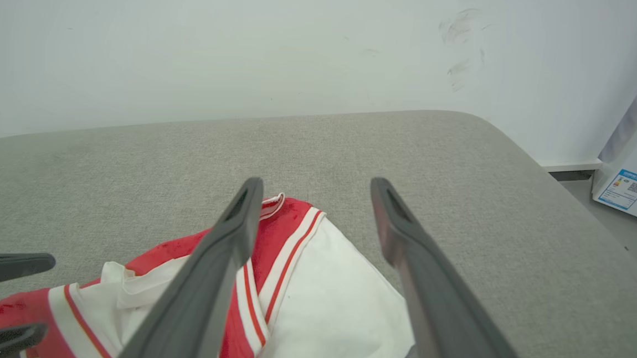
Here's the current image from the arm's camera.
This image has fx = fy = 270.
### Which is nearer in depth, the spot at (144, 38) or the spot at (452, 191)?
the spot at (452, 191)

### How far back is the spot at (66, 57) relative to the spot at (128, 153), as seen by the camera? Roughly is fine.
18 centimeters

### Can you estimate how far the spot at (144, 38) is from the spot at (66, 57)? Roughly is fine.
20 centimeters

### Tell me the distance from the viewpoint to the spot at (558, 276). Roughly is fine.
24 centimeters

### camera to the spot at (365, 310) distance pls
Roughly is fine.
21 centimeters

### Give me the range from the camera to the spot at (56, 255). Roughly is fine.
25 centimeters

